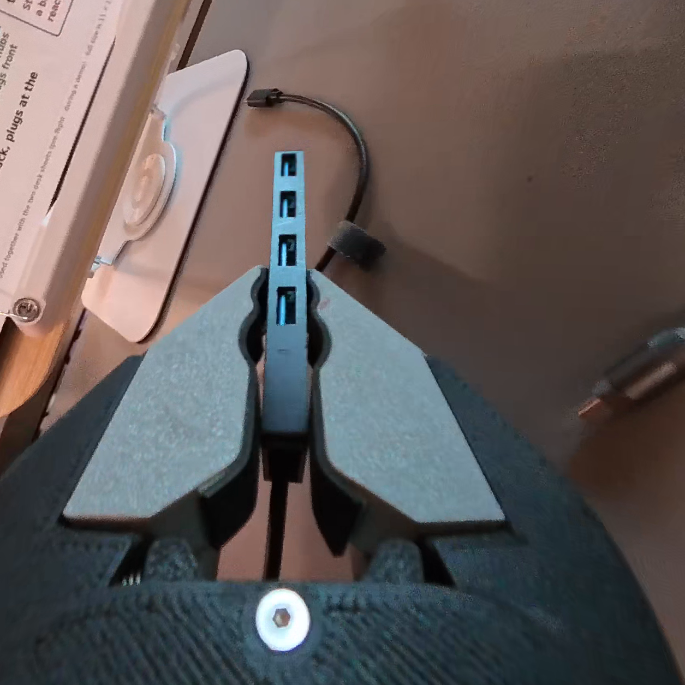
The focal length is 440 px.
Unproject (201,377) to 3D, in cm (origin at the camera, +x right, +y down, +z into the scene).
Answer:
(-2.9, 0.7, 8.7)

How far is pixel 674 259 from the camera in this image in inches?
5.08

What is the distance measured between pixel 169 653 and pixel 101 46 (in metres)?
0.250

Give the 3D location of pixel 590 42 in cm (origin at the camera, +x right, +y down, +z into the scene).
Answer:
(8.1, -10.1, 15.2)

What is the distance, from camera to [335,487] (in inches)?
2.84

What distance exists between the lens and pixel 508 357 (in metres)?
0.150

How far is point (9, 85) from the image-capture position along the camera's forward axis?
0.606 feet

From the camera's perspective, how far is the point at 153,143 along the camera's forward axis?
0.344 metres

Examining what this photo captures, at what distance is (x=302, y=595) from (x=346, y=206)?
7.06 inches

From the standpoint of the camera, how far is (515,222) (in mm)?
157

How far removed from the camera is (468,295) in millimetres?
162

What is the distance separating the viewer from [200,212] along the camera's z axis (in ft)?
0.950

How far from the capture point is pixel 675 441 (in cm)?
12.2

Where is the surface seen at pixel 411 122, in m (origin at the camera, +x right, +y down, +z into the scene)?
(0.028, -0.098, 0.192)

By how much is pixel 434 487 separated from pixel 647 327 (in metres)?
0.092

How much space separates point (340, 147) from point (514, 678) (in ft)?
0.700

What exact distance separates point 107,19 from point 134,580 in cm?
24.7
